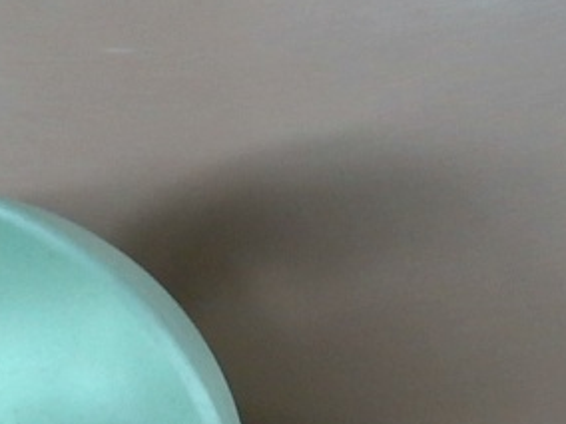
Input: Measure the straight-line distance from the spot at <216, 247> to the spot at <289, 188>. (Unit: inches) A rough figure will do. Format: JSON
Output: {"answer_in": 1}
Input: In terms of distance to the camera, which is greater: the spot at <282, 94> or the spot at <20, 219>? Format: JSON
Output: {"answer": "spot at <282, 94>"}
Input: Estimate the camera's range to the spot at <34, 62>. (Unit: inches) A rough figure will do. Format: JSON
Output: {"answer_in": 9}
Input: The spot at <369, 98> is how far from the camera, in inches? A rough figure will do. Format: JSON
Output: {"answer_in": 9}
Input: Please estimate how far the spot at <282, 94> lies from the spot at <369, 98>. (Unit: inches) A rough figure will do. Format: JSON
Output: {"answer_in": 1}
Input: how far away is the spot at <531, 32> from the camera in this shot
(Unit: inches) A rough figure will do. Format: JSON
Output: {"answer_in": 8}
